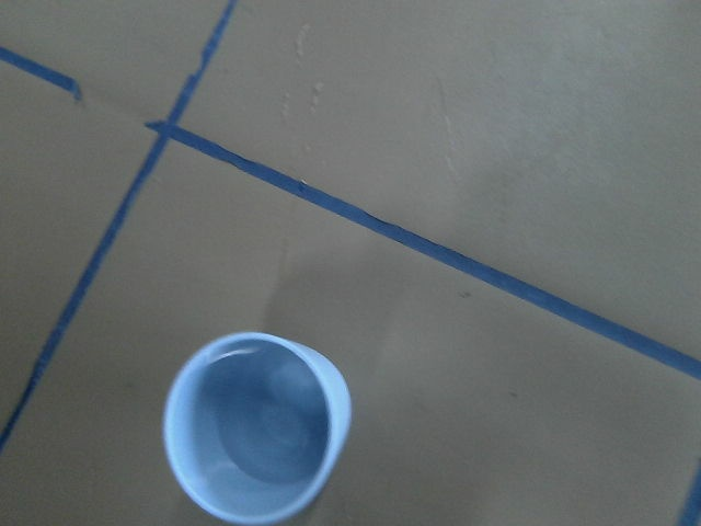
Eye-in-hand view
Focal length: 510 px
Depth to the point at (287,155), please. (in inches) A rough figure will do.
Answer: 14 in.
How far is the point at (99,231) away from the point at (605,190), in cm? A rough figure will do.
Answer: 34 cm.
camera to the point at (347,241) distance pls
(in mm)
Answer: 333 mm.
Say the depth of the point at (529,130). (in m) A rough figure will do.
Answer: 0.33 m.
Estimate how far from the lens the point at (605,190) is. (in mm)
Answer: 313 mm.
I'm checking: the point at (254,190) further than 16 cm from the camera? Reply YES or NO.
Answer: YES.
